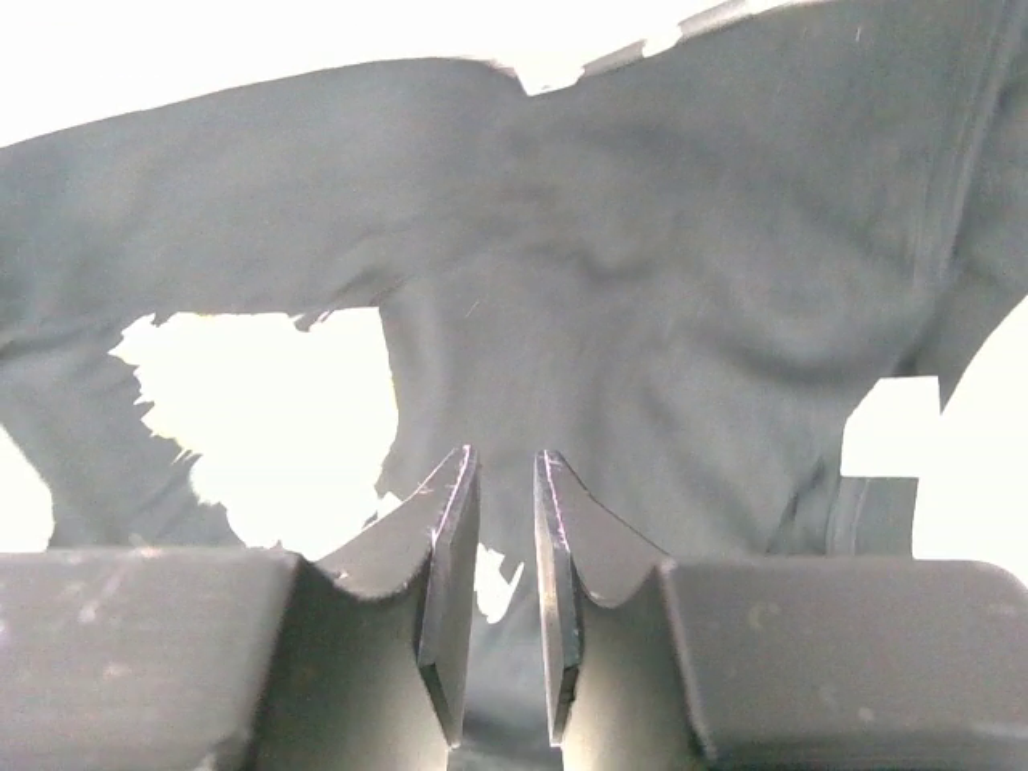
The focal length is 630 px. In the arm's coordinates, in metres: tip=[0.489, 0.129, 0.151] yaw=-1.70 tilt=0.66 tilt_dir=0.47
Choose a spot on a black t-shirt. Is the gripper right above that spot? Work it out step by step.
Black t-shirt: at (651, 272)
Going straight down, the gripper lands at: (635, 331)
Gap right in the image ~ 0.005 m
Gap up in the image ~ 0.025 m
Image right, in the arm's axes = (cos(yaw), sin(yaw)) = (cos(-1.70), sin(-1.70)) = (-0.129, -0.992)
Image up, in the arm's axes = (-sin(yaw), cos(yaw)) = (0.992, -0.129)
Move = gap right * image right + gap up * image up = 0.005 * (-0.129, -0.992) + 0.025 * (0.992, -0.129) = (0.024, -0.008) m
Target = tip + move = (0.489, 0.129) + (0.024, -0.008) = (0.513, 0.121) m
Distance to move = sqrt(0.024**2 + (-0.008)**2) = 0.025 m
Lined up (within 0.02 m)? 0.025 >= 0.02, so no
